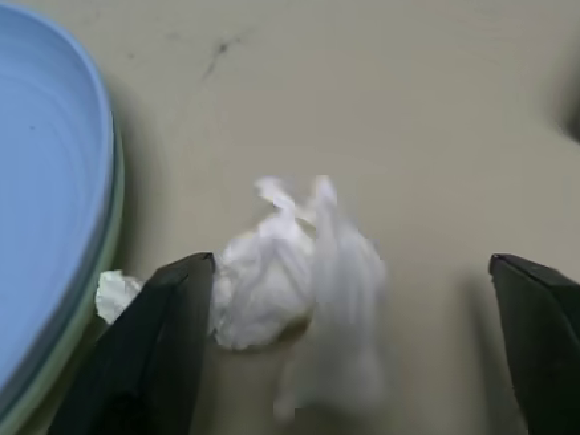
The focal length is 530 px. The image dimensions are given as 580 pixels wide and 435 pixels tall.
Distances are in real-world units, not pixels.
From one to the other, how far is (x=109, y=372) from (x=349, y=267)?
0.061 meters

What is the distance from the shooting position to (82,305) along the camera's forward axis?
12.6 cm

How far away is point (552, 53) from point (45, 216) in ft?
0.577

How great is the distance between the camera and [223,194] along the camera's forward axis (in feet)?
0.537

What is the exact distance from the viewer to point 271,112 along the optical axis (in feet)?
0.592

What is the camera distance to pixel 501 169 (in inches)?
6.18

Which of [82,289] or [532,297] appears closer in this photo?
[532,297]

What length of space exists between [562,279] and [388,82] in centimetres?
10.3

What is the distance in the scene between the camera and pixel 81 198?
156mm

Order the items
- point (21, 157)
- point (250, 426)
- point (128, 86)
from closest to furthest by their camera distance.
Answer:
point (250, 426) → point (21, 157) → point (128, 86)

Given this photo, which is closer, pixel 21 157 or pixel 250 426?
pixel 250 426

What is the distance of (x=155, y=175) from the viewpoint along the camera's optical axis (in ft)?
0.562

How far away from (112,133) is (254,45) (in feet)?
0.251

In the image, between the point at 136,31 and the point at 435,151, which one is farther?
the point at 136,31

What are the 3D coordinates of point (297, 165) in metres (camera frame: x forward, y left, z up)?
(0.167, -0.003, 0.017)

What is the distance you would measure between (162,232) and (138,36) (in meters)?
0.095

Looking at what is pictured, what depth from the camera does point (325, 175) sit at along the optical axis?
163 mm

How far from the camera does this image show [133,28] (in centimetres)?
21.3

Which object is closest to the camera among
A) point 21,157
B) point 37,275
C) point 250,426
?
point 250,426

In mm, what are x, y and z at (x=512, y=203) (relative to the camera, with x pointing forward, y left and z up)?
(150, -66, 4)

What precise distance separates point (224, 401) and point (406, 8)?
6.25 inches

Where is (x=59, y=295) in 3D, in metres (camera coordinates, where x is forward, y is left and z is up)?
(0.119, 0.052, -0.018)

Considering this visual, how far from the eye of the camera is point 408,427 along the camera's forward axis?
0.394ft
